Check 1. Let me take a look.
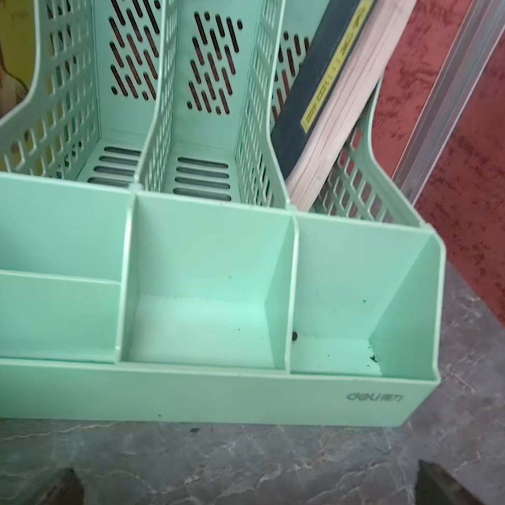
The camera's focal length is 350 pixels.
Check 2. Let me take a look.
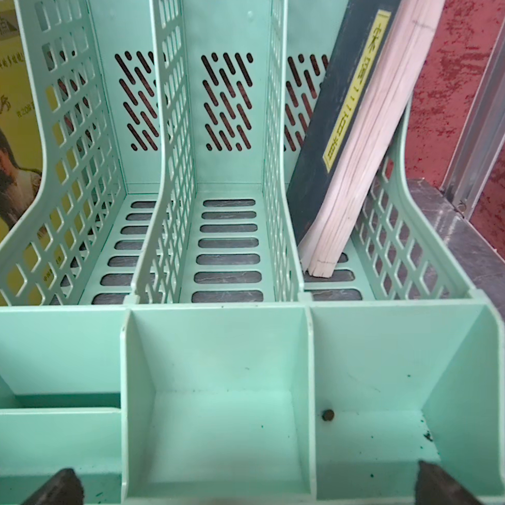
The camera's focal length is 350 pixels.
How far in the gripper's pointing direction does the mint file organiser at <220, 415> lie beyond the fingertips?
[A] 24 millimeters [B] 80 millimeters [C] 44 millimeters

B

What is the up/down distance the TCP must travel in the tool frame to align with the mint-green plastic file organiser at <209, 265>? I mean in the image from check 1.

Up: 13 millimeters

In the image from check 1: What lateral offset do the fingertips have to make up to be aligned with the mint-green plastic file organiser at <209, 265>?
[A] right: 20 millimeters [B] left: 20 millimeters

B

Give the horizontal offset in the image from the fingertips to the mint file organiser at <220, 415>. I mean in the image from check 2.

Left: 14 millimeters

